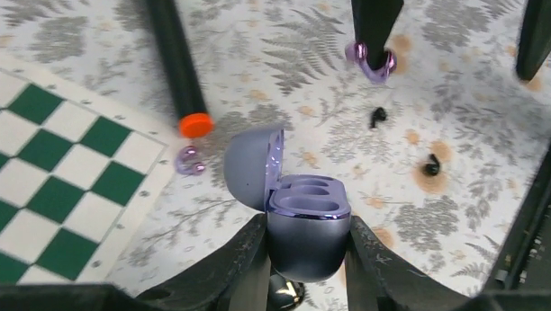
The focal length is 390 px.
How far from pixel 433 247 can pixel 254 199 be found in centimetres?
32.8

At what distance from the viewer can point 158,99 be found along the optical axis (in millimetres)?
428

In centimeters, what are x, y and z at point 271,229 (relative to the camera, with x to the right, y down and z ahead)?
(-0.1, 2.4, 12.2)

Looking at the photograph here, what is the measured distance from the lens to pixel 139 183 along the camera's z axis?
1.244 feet

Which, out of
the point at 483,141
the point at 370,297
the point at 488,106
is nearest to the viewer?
the point at 370,297

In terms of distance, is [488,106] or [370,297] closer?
[370,297]

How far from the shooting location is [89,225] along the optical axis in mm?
354

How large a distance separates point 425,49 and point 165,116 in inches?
14.21

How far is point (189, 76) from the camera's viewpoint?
16.16 inches

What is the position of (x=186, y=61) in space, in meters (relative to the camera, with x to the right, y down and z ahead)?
(-0.091, -0.098, 0.420)

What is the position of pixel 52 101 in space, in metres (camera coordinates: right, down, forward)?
(-0.220, -0.053, 0.408)

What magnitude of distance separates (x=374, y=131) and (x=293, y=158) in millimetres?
107

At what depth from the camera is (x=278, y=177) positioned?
5.18 inches

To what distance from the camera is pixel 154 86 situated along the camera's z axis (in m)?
0.435

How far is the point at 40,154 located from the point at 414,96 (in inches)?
16.44

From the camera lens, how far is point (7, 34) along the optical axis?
438 millimetres

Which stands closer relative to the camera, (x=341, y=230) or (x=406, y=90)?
(x=341, y=230)

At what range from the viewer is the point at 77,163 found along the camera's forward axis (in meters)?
0.380

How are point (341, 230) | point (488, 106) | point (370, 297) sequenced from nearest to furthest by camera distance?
point (370, 297) < point (341, 230) < point (488, 106)

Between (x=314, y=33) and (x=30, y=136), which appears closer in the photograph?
(x=30, y=136)

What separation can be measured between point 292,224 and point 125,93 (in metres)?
0.359

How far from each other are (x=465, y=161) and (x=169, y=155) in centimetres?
34.0

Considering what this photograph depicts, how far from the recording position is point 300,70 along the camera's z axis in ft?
1.573
